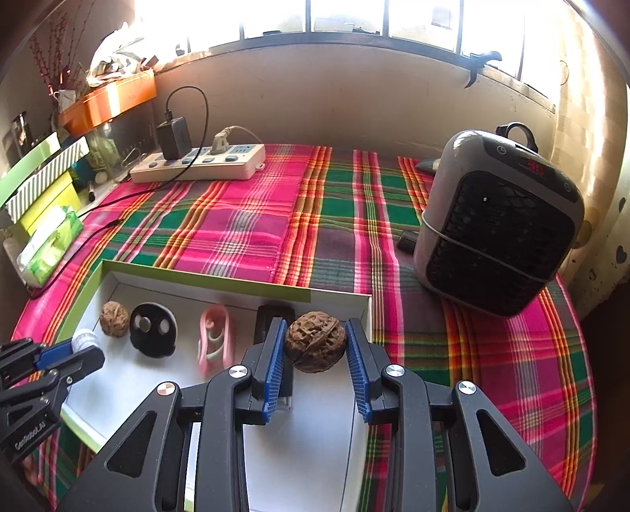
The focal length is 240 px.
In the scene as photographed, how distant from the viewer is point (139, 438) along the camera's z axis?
0.143 ft

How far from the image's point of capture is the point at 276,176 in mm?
320

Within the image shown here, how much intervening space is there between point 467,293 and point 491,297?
0.068 ft

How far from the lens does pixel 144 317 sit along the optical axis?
145 mm

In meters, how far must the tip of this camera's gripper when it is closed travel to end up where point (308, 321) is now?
0.020

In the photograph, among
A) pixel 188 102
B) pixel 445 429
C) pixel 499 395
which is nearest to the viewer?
pixel 445 429

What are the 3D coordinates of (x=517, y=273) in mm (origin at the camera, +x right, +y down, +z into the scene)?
(141, 6, 124)

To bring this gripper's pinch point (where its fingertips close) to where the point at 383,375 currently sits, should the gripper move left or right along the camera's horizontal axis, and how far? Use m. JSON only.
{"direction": "right", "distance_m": 0.024}

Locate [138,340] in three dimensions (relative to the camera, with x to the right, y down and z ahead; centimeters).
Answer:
(-13.2, 5.8, 14.3)

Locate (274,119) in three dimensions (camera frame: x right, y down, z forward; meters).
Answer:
(-0.080, -0.295, 0.427)

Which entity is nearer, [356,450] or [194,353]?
[356,450]

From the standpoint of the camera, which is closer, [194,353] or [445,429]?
[445,429]

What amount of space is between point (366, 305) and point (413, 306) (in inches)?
2.23

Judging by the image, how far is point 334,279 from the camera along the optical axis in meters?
0.201

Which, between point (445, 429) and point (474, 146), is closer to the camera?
point (445, 429)

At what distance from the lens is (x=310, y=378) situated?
144 mm

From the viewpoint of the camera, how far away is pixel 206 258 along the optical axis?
21.4 cm

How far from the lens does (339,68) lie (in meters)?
0.334

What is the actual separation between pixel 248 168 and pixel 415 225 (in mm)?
229

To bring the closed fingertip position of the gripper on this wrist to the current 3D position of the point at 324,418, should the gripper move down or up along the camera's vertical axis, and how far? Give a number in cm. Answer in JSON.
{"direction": "down", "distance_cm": 5.8}

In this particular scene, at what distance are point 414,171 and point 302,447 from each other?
38.3cm

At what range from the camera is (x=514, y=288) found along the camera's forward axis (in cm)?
13.1

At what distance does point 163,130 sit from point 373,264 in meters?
0.368

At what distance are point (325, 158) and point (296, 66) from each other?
0.693 feet

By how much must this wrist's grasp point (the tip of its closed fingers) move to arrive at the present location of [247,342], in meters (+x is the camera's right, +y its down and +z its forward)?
(-0.047, 0.018, 0.030)

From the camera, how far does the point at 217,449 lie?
0.145ft

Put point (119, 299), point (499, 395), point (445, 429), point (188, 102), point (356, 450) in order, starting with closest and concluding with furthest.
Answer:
point (445, 429) < point (356, 450) < point (499, 395) < point (119, 299) < point (188, 102)
